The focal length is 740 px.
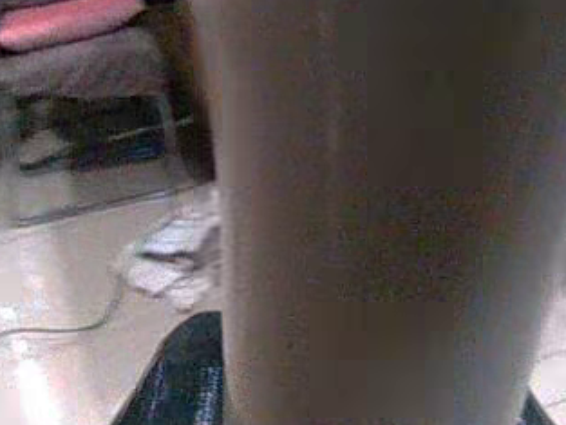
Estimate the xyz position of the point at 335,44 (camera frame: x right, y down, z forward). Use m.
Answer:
(0.003, -0.011, 0.048)

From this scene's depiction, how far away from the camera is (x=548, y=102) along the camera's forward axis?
0.049 meters

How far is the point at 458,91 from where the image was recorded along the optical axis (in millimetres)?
48

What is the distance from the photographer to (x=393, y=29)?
47 mm

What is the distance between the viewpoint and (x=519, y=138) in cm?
5.0

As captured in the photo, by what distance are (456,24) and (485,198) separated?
0.012m

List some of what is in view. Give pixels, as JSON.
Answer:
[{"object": "thin broom handle", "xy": [378, 201]}]

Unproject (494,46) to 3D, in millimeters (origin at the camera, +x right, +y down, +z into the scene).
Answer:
(13, -10, 47)

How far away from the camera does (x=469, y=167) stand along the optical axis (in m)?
0.050

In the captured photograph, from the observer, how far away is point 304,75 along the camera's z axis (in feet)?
0.165

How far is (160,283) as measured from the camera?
1412mm

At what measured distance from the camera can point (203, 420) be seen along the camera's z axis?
0.203ft
